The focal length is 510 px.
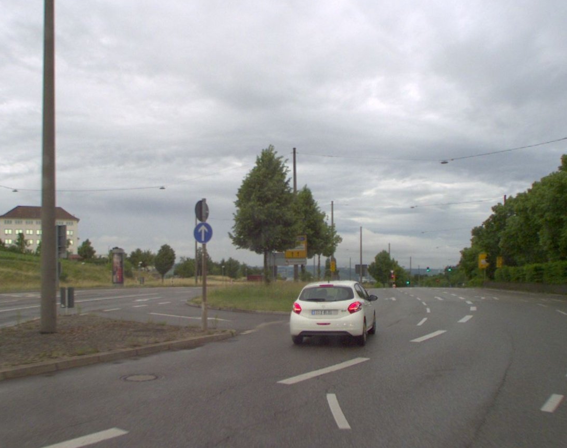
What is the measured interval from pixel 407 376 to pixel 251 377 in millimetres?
2363

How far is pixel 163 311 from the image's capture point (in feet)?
71.3

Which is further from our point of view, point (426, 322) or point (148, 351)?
point (426, 322)

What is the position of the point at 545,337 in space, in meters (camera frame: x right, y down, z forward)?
(6.24, 2.77, 13.12)

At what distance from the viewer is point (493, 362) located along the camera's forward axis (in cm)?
922

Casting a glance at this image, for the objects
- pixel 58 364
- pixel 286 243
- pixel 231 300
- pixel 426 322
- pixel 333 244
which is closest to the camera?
pixel 58 364

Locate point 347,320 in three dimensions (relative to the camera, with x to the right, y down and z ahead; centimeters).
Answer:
(127, 204, 1091)

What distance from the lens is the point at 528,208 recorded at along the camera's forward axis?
53935mm

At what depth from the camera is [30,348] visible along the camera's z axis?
933 centimetres

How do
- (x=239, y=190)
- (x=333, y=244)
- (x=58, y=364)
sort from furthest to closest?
(x=333, y=244) > (x=239, y=190) > (x=58, y=364)

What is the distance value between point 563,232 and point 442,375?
137 ft

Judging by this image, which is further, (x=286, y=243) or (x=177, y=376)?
(x=286, y=243)

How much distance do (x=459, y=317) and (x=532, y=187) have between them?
41.9m

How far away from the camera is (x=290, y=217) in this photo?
114 ft

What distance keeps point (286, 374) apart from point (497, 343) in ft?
20.1

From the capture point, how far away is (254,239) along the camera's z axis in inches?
1378

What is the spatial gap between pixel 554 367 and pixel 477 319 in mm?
9587

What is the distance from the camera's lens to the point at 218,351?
10662mm

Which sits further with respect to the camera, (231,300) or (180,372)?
(231,300)

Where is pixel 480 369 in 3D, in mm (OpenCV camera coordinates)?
(3133, 2359, 8603)

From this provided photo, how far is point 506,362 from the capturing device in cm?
921

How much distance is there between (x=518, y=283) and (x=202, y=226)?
4565 cm

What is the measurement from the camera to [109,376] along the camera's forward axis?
770 centimetres
